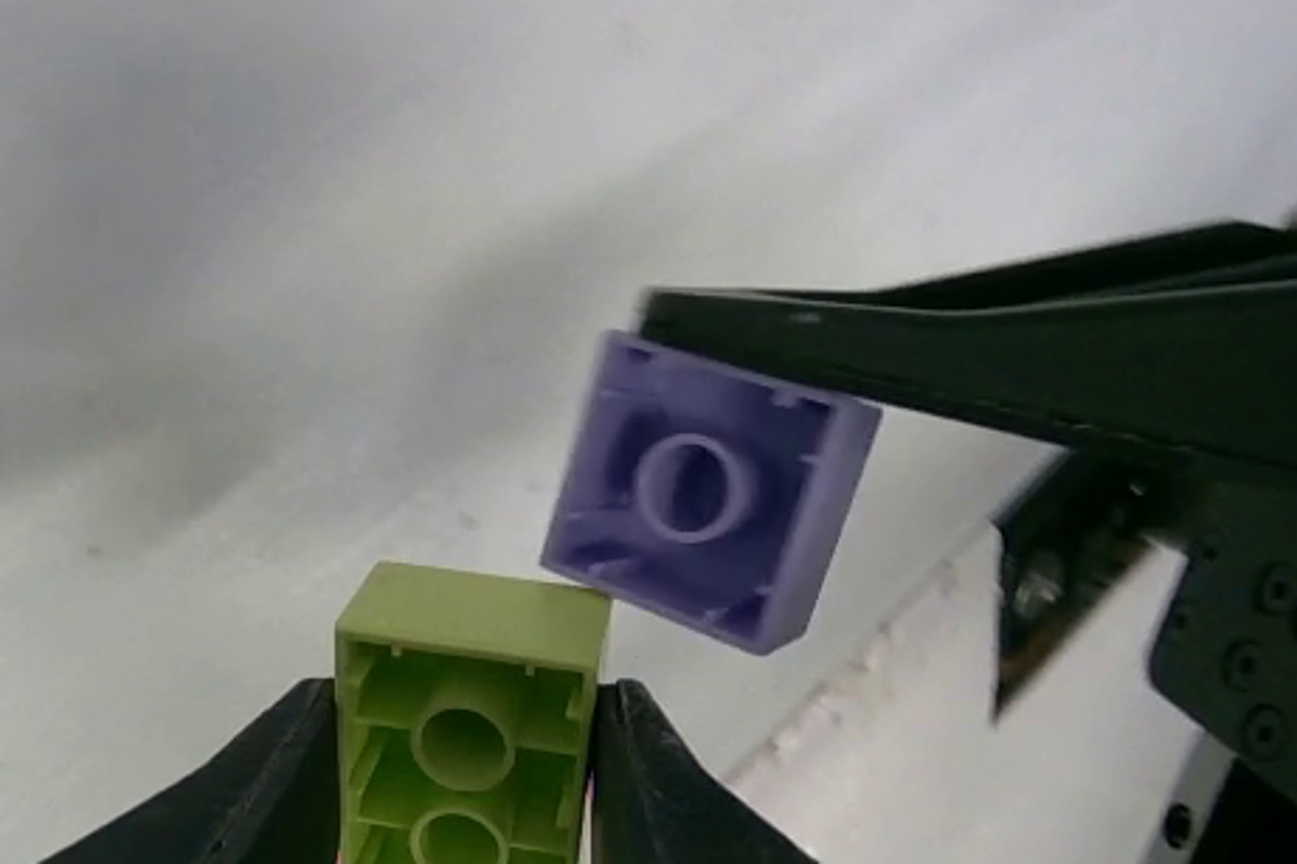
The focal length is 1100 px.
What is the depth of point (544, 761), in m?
0.14
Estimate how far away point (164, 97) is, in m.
0.15
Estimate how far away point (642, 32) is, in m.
0.20
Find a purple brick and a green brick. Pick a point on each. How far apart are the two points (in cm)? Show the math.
Purple brick: pixel (713, 474), depth ≈ 13.5 cm
Green brick: pixel (462, 671), depth ≈ 13.6 cm
Gap across the image ≈ 3.9 cm
Depth gap = 13.6 - 13.5 = 0.1 cm
Straight-line distance = sqrt(gap across the image^2 + depth gap^2) = sqrt(3.9^2 + 0.1^2) = 3.9 cm
